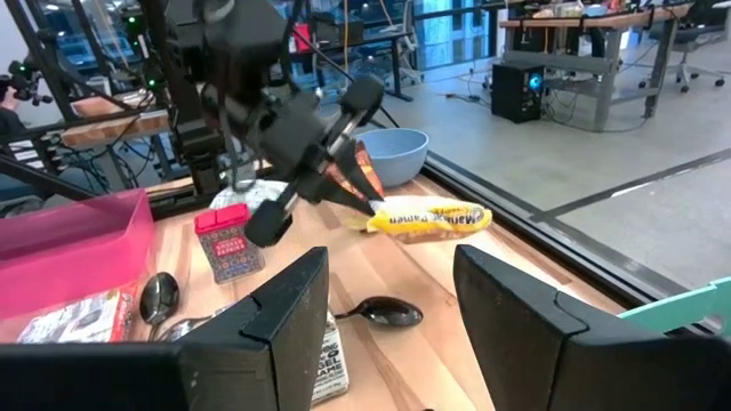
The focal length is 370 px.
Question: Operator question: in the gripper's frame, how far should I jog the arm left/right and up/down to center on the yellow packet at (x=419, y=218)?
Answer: Move 0.039 m to the right and 0.076 m down.

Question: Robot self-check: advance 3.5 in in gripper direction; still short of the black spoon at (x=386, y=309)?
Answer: yes

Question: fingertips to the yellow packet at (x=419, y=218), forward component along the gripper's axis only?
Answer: 0.213 m or so.

